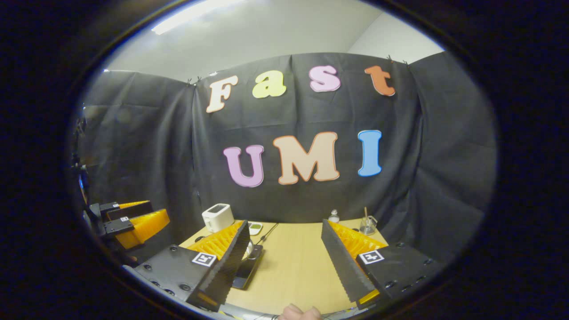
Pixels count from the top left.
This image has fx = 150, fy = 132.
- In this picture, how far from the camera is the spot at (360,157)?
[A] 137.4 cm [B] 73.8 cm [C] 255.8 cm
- [B] 73.8 cm
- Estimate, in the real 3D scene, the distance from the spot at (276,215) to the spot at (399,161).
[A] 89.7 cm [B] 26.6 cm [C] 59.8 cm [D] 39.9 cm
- [A] 89.7 cm
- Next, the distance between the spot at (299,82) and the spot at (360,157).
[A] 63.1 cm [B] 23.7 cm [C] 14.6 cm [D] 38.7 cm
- [A] 63.1 cm
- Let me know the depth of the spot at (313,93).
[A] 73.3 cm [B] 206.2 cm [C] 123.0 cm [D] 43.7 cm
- [A] 73.3 cm
